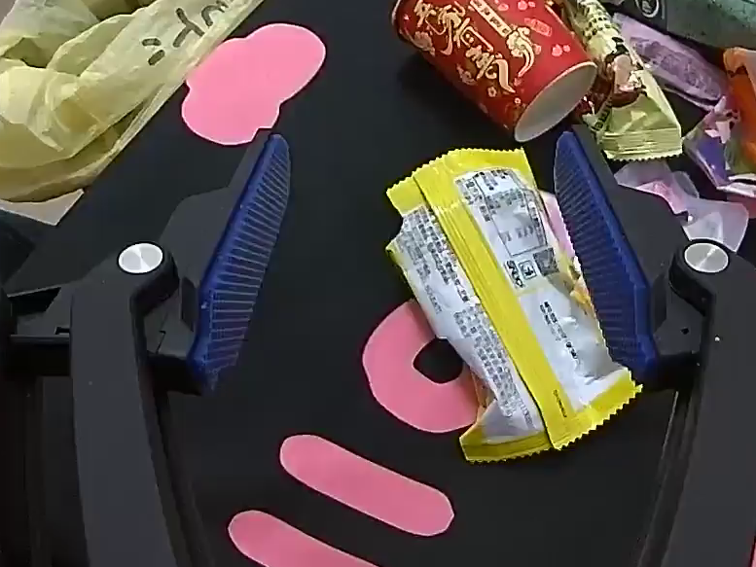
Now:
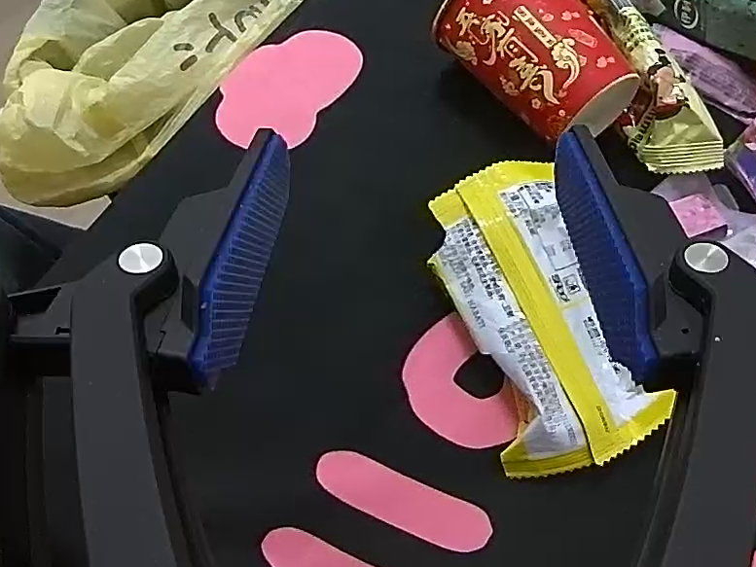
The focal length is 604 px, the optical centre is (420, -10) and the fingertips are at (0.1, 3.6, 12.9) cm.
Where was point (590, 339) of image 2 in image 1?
[547, 324]
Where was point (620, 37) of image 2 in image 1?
[578, 26]
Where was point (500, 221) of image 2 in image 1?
[455, 207]
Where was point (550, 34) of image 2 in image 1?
[505, 23]
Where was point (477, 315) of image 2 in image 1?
[434, 301]
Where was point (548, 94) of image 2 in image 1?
[504, 83]
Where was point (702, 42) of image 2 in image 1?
[664, 30]
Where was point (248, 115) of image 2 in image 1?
[214, 107]
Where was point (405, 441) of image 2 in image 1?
[367, 425]
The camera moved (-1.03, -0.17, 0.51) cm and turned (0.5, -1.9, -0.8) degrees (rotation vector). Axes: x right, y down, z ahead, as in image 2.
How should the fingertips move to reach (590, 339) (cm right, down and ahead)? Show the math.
Same point in image 1: (547, 324)
Lens distortion: too large to triangulate
Depth by eye ≈ 17.9 cm
Right of the camera ≈ 5.9 cm
Down from the camera ≈ 12.2 cm
Offset = (right, down, depth) − fingertips = (5.9, 12.2, 17.9) − (0.1, 3.6, 12.9) = (5.8, 8.6, 5.0) cm
Would closing now pinch that exact spot? no
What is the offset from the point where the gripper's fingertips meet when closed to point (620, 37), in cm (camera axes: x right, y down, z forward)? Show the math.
Same point in image 1: (578, 26)
Lens distortion: too large to triangulate
Depth by eye ≈ 29.1 cm
Right of the camera ≈ 10.1 cm
Down from the camera ≈ 2.3 cm
Offset = (right, down, depth) − fingertips = (10.1, 2.3, 29.1) − (0.1, 3.6, 12.9) = (10.0, -1.3, 16.2) cm
Would closing now pinch that exact spot? no
